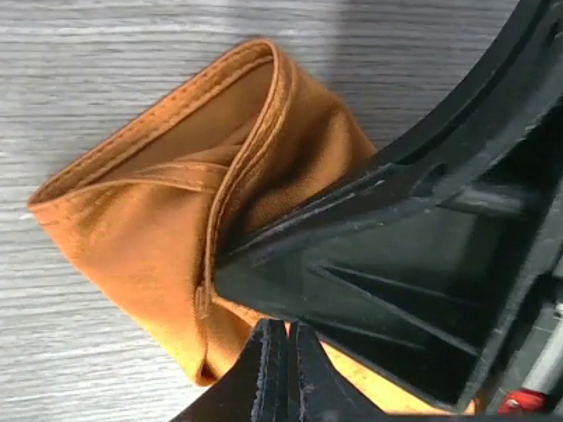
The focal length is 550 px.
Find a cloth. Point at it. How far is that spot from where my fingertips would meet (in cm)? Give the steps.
Where the fingertips would meet: pixel (285, 334), depth ≈ 14.9 cm
Cloth: pixel (250, 137), depth ≈ 14.5 cm
Forward = object depth - fingertip depth = 14.5 - 14.9 = -0.4 cm
Right of the fingertips ≈ -0.9 cm
Down from the fingertips ≈ -5.2 cm
Distance = √(forward² + right² + down²) = √((-0.4)² + (-0.9)² + (-5.2)²) = 5.3 cm
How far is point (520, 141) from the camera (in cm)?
10.2
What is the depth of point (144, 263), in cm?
15.1
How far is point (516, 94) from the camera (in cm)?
9.5
